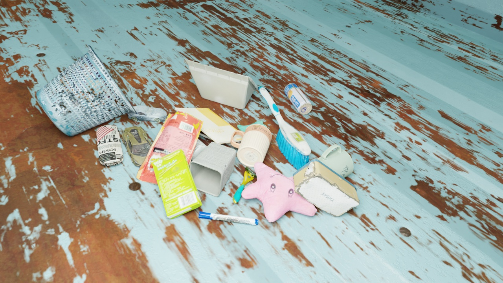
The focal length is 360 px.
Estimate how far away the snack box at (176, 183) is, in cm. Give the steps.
Edges: (165, 155), (185, 213)
Real span parallel to the image plane ≈ 14.9 cm
Apparent span = √((185 - 165)² + (213 - 155)²) = 61 px
Distance from the camera = focal length · real span / apparent span = 360 · 14.9 / 61 = 87.9 cm
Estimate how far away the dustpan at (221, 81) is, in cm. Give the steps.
Edges: (188, 69), (257, 88)
Real span parallel to the image plane ≈ 24.3 cm
Apparent span = √((257 - 188)² + (88 - 69)²) = 72 px
Distance from the camera = focal length · real span / apparent span = 360 · 24.3 / 72 = 121.5 cm
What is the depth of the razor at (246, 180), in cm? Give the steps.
Edges: (250, 169), (236, 203)
Real span parallel to the image plane ≈ 9.8 cm
Apparent span = √((250 - 236)² + (203 - 169)²) = 37 px
Distance from the camera = focal length · real span / apparent span = 360 · 9.8 / 37 = 95.4 cm
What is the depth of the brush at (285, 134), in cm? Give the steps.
Edges: (258, 89), (309, 157)
Real span parallel to the image plane ≈ 26.6 cm
Apparent span = √((309 - 258)² + (157 - 89)²) = 85 px
Distance from the camera = focal length · real span / apparent span = 360 · 26.6 / 85 = 112.7 cm
